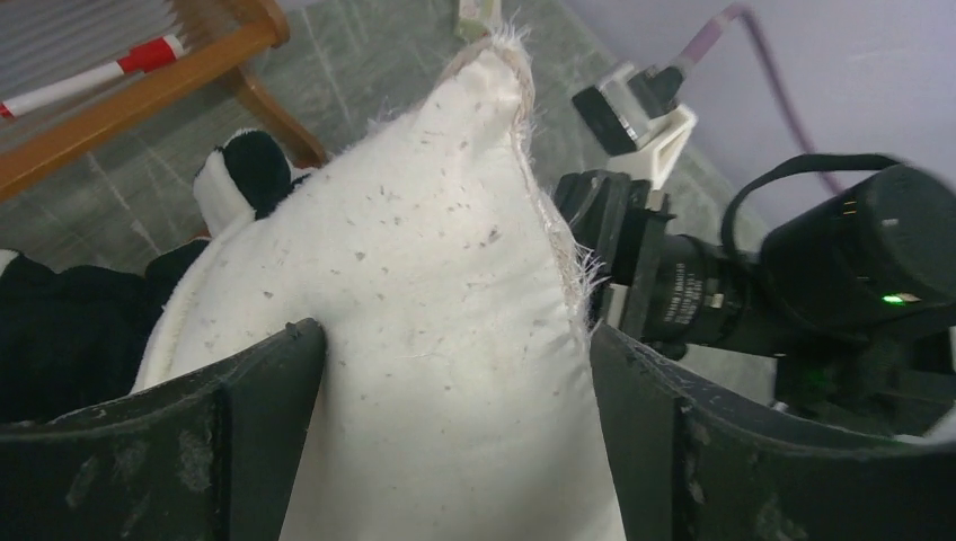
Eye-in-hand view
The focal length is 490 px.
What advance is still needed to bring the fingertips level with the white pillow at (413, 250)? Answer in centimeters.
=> ~1.4 centimeters
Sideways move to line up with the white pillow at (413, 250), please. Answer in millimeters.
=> left: 13 millimeters
